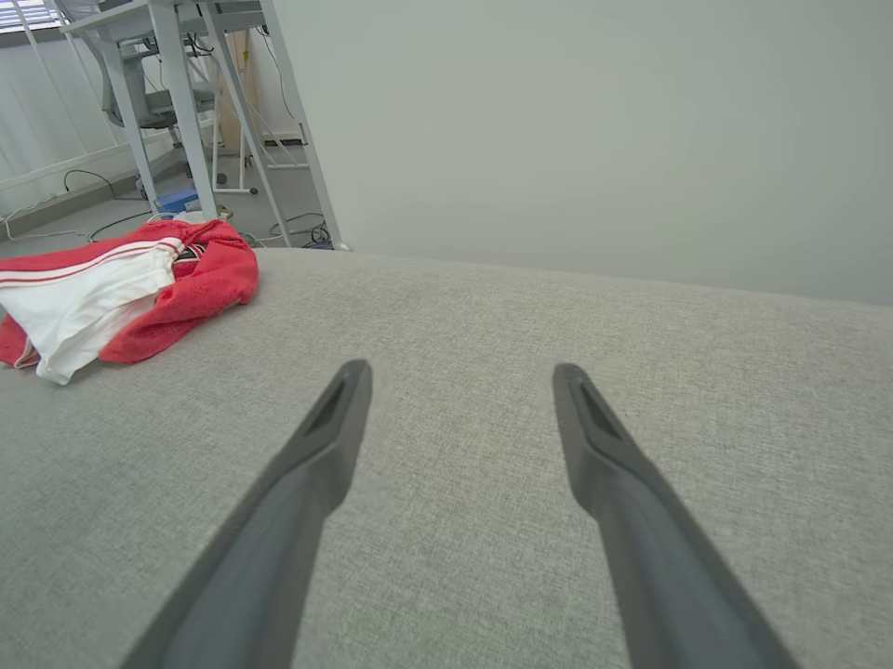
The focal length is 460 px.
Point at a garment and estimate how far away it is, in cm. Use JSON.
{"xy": [105, 300], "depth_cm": 36.5}
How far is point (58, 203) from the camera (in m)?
2.53
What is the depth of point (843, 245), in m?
0.47
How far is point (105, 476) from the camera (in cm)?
26.5
